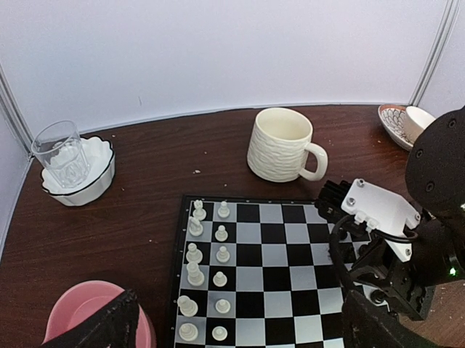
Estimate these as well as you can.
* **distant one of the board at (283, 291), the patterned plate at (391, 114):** patterned plate
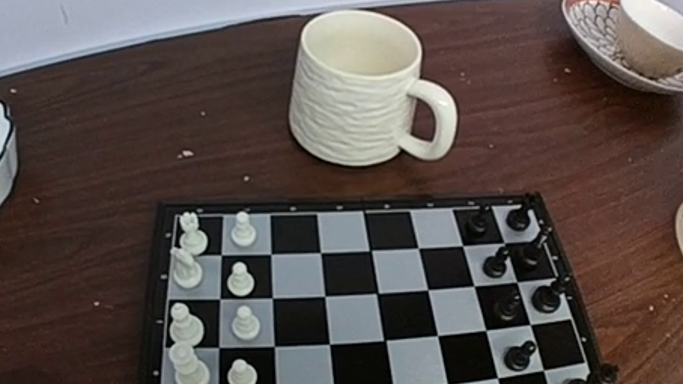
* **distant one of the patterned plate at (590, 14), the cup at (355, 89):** patterned plate
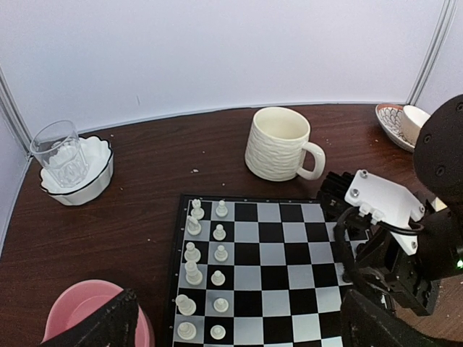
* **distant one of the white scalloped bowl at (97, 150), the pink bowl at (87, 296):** white scalloped bowl
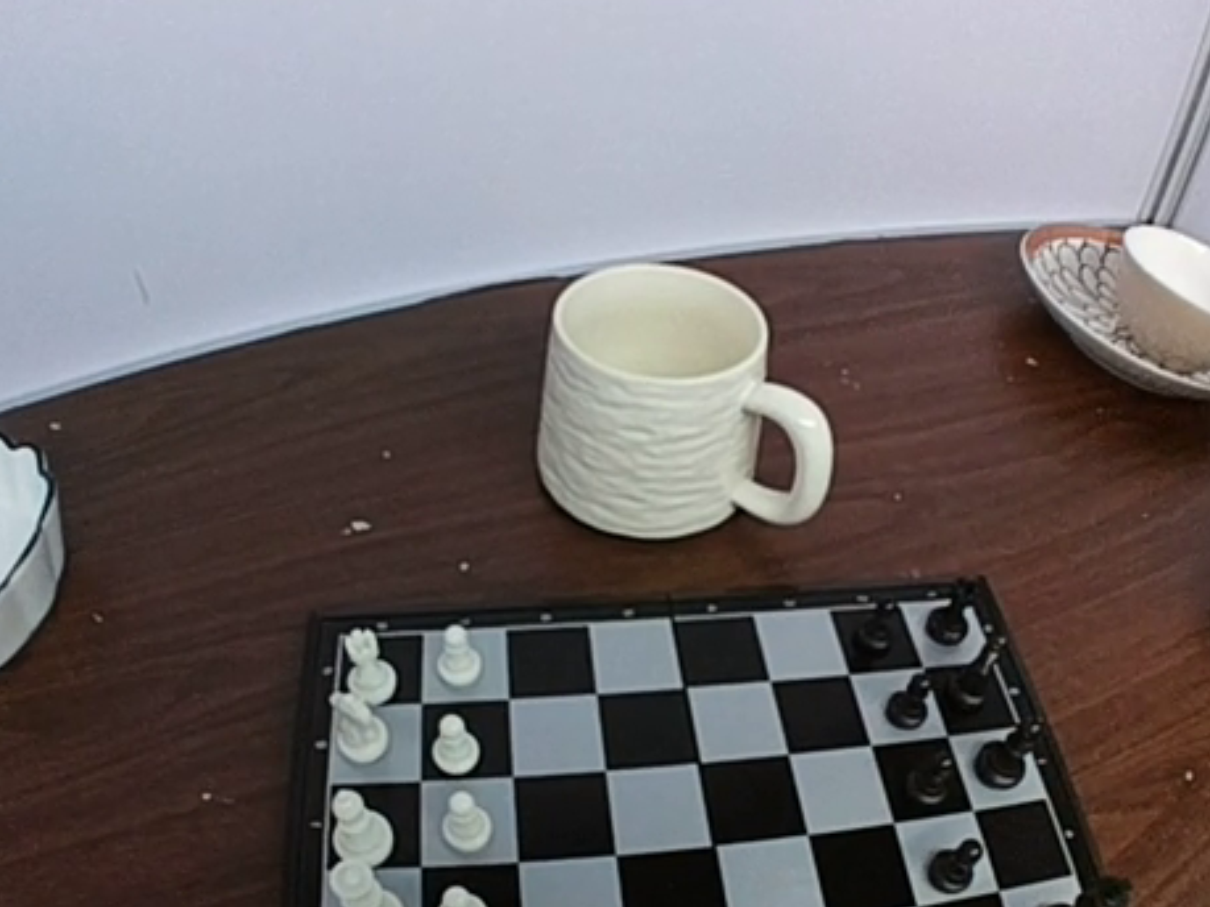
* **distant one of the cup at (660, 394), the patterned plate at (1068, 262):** patterned plate
